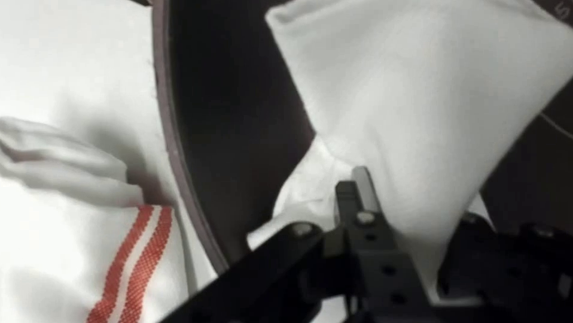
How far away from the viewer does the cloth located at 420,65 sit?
It's roughly 13.3cm from the lens.
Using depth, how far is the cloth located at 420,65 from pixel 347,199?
Straight line: 4.7cm.
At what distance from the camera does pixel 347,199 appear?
About 13.7cm.
